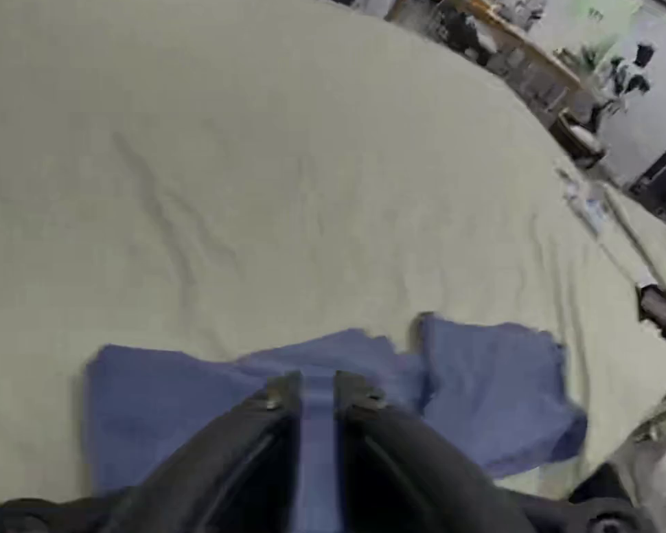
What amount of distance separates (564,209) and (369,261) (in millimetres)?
560

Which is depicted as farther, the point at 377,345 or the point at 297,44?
the point at 297,44

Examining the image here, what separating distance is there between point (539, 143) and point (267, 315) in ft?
3.016

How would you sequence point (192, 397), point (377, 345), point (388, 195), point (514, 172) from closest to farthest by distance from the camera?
point (192, 397) → point (377, 345) → point (388, 195) → point (514, 172)

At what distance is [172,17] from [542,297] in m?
0.649

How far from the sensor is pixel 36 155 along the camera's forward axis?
241 mm

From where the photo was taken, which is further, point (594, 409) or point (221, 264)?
point (594, 409)

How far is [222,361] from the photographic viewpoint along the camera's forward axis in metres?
0.245

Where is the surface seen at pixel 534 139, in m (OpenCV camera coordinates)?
(0.533, -0.312, 0.901)

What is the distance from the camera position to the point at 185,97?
36.3 centimetres

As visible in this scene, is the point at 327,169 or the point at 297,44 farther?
the point at 297,44

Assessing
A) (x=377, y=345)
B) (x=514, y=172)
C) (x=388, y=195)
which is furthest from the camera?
(x=514, y=172)

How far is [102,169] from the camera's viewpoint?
0.882 feet

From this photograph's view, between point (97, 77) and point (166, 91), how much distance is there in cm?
7.6

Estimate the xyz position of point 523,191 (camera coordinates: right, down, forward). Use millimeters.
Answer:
(345, -125, 645)

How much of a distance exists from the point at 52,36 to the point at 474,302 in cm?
56.2

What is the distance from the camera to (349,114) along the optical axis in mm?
505

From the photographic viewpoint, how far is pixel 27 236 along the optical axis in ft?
0.694

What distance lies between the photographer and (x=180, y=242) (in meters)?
0.274

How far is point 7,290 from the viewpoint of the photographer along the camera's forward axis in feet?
0.620

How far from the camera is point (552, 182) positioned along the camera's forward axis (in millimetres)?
759

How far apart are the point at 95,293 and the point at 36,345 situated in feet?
0.172

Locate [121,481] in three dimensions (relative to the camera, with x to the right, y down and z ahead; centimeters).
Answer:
(-11.0, 12.2, 17.4)
